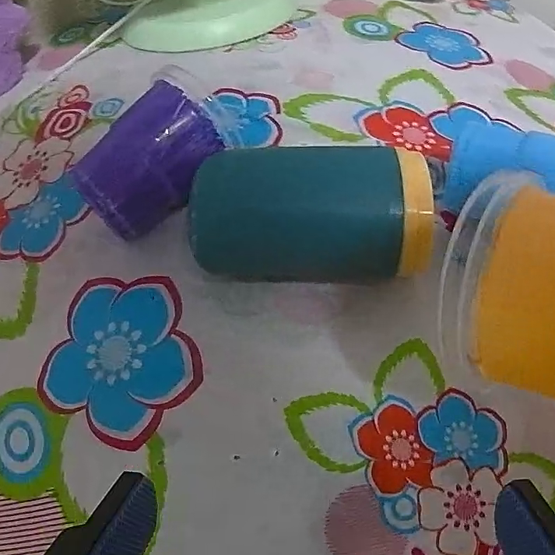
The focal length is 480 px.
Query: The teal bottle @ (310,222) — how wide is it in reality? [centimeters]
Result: approximately 6.4 cm
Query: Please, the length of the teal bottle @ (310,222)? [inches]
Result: approximately 4.3 in
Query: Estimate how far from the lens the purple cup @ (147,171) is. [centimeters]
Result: approximately 21.4 cm
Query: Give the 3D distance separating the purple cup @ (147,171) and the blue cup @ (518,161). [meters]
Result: approximately 0.185 m
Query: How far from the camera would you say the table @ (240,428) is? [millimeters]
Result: approximately 207 mm
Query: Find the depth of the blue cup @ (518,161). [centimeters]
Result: approximately 21.2 cm
